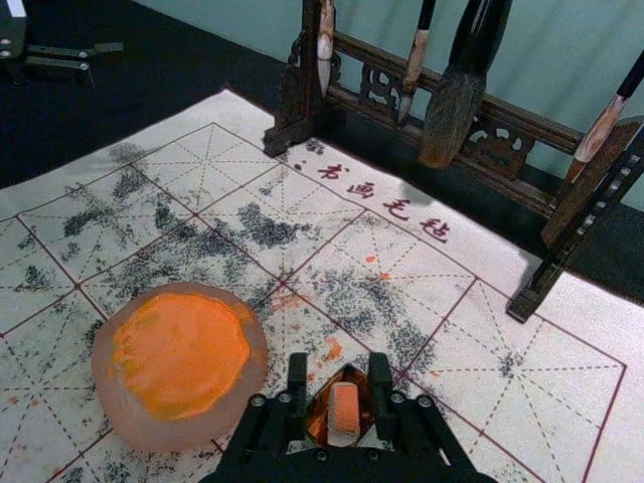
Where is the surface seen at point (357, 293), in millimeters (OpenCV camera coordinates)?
(26, 35, 273)

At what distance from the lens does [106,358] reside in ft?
0.726

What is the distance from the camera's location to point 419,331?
0.254 m

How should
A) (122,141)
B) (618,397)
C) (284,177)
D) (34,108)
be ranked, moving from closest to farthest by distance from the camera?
(618,397), (284,177), (122,141), (34,108)

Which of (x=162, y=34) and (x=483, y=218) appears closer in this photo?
(x=483, y=218)

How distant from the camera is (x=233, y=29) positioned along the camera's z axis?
540mm

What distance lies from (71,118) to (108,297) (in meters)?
0.246

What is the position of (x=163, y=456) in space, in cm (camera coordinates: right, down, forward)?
(-8.1, 11.1, 20.4)

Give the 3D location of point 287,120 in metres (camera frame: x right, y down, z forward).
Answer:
(-0.030, -0.112, 0.365)

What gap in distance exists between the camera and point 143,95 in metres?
0.444

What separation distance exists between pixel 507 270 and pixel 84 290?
300 mm

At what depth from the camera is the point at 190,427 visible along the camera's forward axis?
0.200m

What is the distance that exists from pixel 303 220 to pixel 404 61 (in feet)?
0.457

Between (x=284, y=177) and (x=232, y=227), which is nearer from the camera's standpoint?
(x=232, y=227)

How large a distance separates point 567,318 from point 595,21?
0.735 feet

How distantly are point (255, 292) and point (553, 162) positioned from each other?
0.975ft

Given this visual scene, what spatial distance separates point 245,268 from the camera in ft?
0.938

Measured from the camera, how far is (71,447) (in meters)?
0.204

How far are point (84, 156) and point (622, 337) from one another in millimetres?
453

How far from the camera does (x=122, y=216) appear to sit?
316mm

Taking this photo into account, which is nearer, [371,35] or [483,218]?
[483,218]

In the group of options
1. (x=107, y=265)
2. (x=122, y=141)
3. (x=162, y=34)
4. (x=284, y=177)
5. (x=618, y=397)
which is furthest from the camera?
(x=162, y=34)

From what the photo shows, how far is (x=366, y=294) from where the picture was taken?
27.3 centimetres
